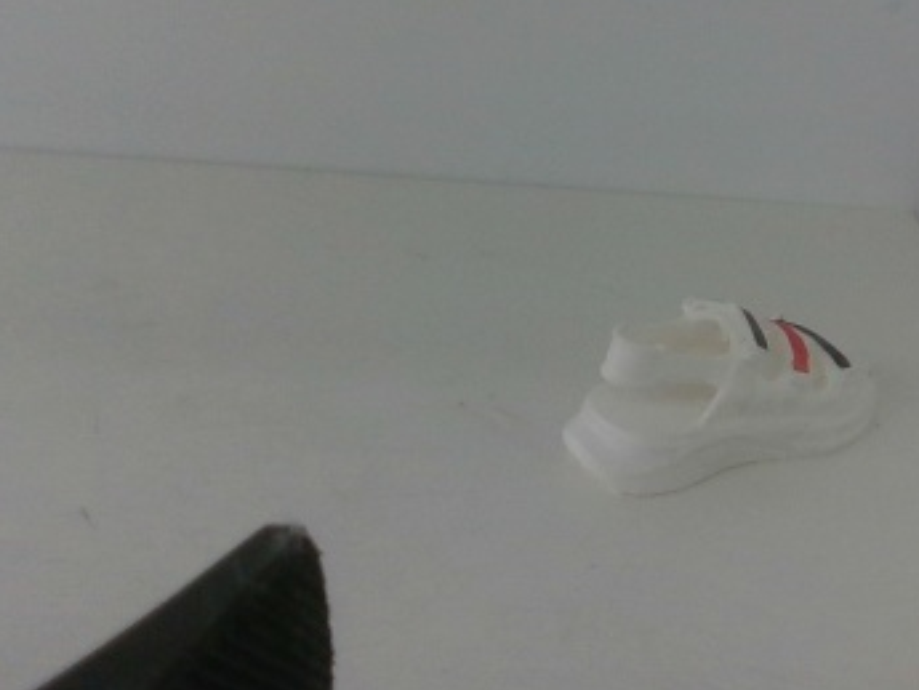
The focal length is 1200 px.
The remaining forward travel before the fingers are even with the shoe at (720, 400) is 0.270 metres.
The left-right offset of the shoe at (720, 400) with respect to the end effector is 0.024 metres right.
